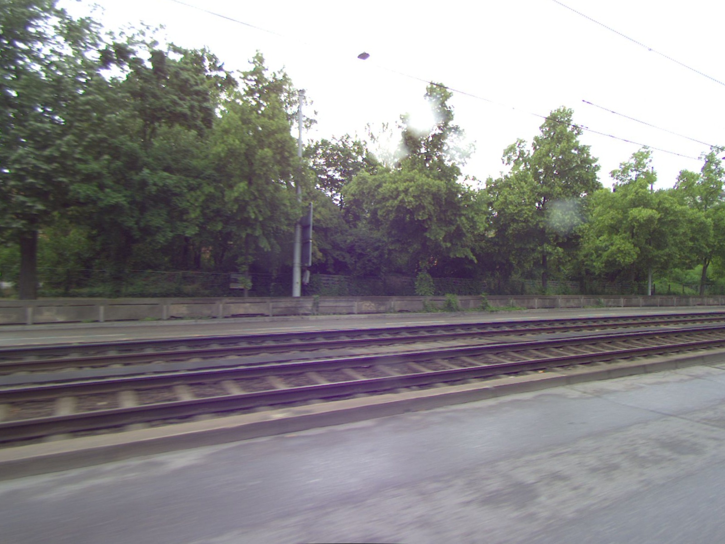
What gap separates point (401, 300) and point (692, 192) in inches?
1320

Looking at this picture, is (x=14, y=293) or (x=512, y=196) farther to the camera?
(x=512, y=196)

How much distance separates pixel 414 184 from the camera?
2306 centimetres

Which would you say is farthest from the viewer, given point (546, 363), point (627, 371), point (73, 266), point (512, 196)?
point (512, 196)

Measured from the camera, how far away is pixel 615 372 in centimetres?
700

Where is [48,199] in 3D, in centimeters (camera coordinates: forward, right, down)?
(1578, -1122, -250)

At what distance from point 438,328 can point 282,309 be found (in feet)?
28.8

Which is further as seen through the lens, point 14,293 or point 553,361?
point 14,293

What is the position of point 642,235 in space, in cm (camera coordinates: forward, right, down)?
(3562, 2206, -280)

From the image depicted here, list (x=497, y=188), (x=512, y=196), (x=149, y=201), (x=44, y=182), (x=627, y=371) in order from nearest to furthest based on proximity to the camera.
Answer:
1. (x=627, y=371)
2. (x=44, y=182)
3. (x=149, y=201)
4. (x=512, y=196)
5. (x=497, y=188)

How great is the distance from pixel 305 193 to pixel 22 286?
15068mm

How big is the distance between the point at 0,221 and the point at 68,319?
12.8 feet

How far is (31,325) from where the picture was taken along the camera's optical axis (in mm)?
14557

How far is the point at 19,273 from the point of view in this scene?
56.6 ft

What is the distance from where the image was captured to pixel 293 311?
19.8 m

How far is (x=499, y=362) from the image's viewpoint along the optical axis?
7.26 metres

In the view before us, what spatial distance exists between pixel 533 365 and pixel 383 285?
70.2 ft

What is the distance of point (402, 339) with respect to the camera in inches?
415

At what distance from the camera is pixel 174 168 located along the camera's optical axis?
18.2 meters

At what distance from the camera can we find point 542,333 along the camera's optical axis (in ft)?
37.7

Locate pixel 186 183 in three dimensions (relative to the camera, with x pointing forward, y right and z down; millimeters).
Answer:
(17999, -7169, -3446)

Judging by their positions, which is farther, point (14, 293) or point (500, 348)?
point (14, 293)

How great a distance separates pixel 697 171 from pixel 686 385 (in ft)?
147
